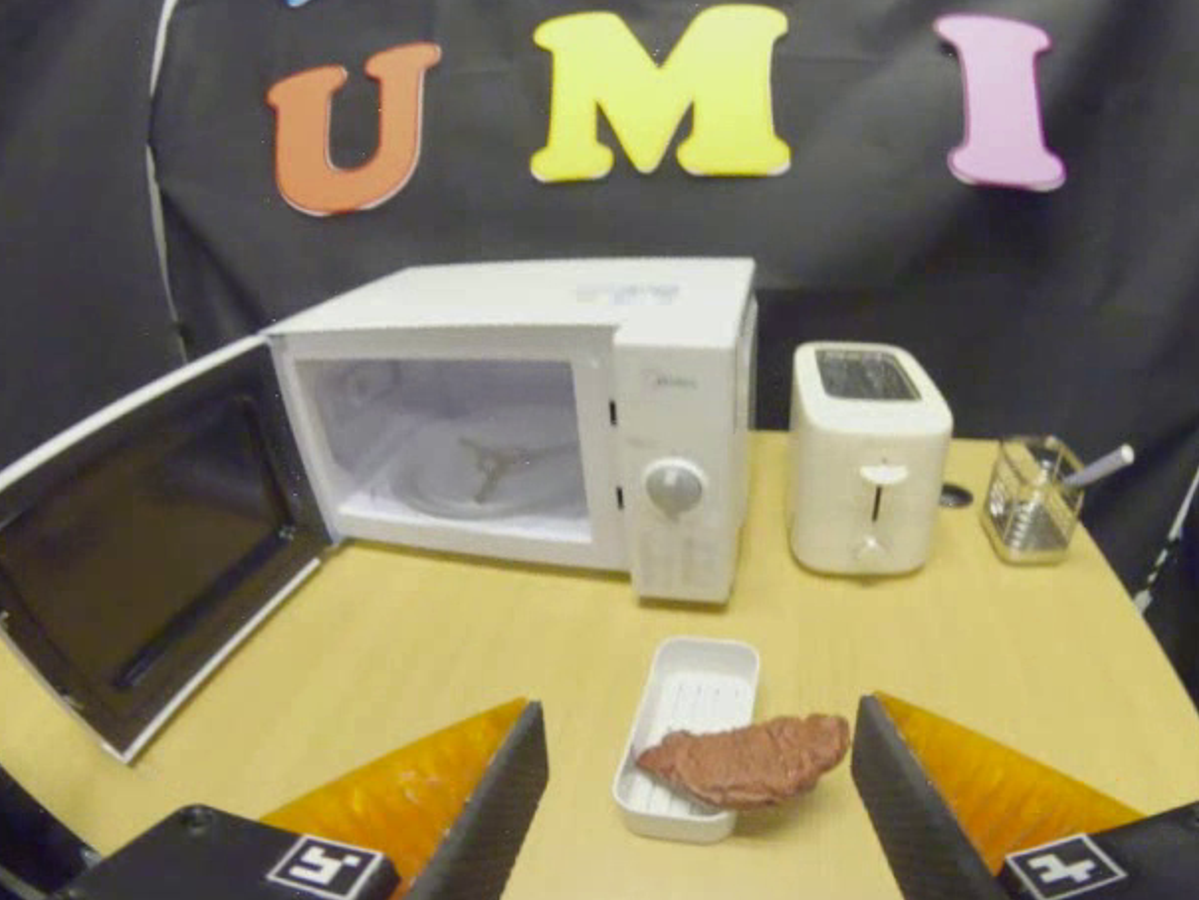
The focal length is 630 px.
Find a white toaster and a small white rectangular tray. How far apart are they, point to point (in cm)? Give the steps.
White toaster: at (871, 431), depth: about 48.2 cm
Small white rectangular tray: at (702, 682), depth: about 42.3 cm
Gap in the image plane: about 24.4 cm
Depth gap = 48.2 - 42.3 = 5.9 cm
Total distance = sqrt(gap in the image plane^2 + depth gap^2) = sqrt(24.4^2 + 5.9^2) = 25.1 cm
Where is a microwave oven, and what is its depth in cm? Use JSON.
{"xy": [490, 411], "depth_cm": 73.7}
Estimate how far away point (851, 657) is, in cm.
45.7
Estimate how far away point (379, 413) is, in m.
0.661
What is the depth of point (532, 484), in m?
0.609
